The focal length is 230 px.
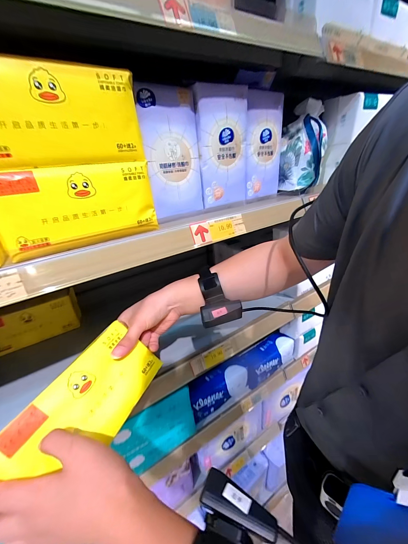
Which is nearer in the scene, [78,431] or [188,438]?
[78,431]

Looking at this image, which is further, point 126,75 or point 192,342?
point 192,342

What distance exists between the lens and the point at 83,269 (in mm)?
325

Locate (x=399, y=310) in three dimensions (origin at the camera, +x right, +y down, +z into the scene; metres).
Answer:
(0.168, 0.033, 0.194)

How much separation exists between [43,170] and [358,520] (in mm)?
500

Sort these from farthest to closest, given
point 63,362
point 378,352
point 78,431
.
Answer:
point 63,362
point 78,431
point 378,352

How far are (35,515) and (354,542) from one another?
1.008 ft

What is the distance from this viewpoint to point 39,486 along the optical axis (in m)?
0.20

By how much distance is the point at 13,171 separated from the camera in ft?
0.91

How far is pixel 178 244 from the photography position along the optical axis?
396mm

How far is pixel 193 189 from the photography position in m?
0.44

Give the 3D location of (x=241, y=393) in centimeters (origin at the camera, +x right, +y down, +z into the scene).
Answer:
(11.7, 38.3, 71.3)

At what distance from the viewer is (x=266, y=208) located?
1.597ft

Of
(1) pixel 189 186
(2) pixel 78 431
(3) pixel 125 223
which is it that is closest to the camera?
(2) pixel 78 431

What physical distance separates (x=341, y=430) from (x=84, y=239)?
413mm

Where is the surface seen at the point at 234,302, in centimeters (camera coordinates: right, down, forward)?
(5.2, 5.2, 39.1)

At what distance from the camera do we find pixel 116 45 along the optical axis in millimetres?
348

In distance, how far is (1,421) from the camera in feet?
1.44

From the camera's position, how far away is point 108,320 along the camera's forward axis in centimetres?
76.1

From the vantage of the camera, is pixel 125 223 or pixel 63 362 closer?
pixel 125 223

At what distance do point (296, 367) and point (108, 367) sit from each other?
712 mm

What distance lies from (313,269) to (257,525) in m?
0.33

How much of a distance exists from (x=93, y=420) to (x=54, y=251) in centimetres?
22.2
